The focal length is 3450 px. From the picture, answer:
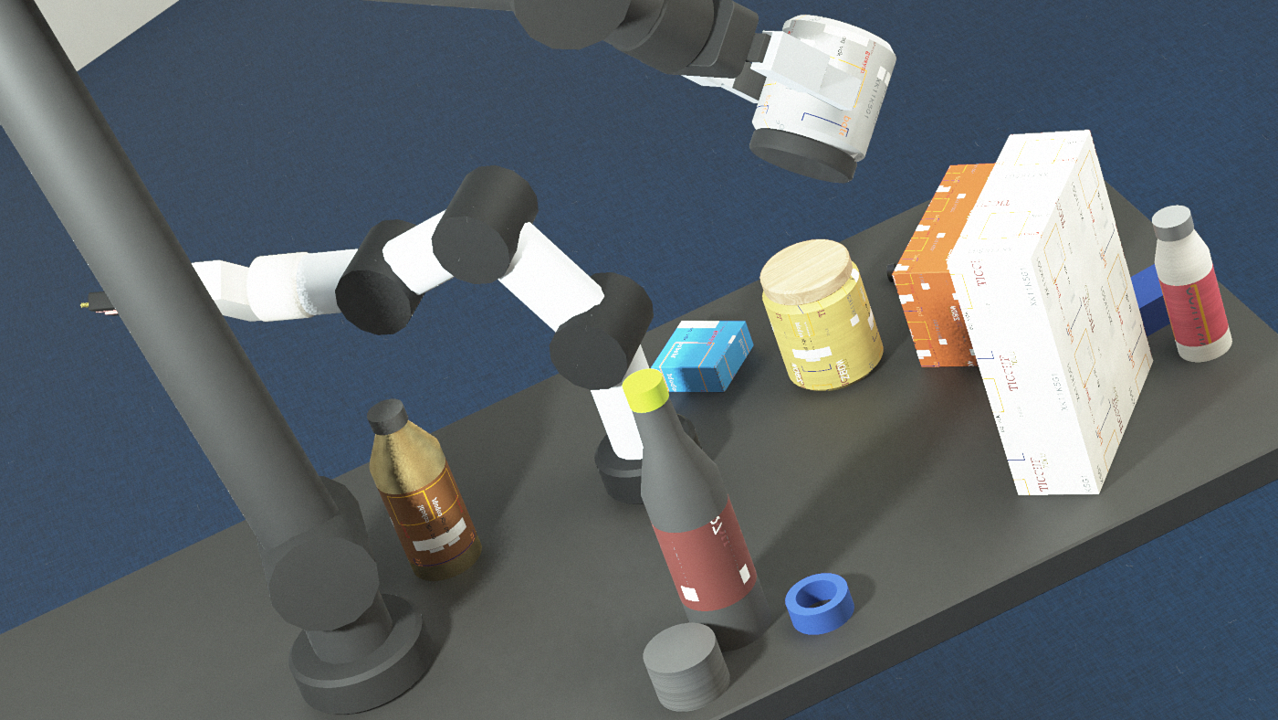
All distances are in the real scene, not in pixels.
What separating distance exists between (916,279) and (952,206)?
0.093m

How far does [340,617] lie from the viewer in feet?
8.550

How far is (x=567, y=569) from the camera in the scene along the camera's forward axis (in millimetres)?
2719

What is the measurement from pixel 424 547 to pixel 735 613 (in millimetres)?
309

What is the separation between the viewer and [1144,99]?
13.924ft

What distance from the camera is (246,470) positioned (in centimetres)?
254.2

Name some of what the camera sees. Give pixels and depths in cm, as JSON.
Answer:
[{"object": "cylinder", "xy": [686, 667], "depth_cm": 250.8}]

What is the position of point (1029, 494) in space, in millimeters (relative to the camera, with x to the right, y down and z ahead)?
(296, 102, 2615)

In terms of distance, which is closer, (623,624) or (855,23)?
(623,624)

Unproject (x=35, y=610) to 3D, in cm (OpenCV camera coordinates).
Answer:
(-71.1, 29.5, 406.3)

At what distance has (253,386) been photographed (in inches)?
99.47

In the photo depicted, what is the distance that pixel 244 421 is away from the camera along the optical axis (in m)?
2.524

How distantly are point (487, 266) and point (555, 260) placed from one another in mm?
55

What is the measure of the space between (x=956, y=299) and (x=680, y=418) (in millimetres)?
242

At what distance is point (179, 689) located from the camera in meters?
2.747

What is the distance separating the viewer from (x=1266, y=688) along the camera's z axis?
329.5 centimetres

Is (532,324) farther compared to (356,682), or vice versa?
(532,324)

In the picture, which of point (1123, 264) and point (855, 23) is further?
point (855, 23)
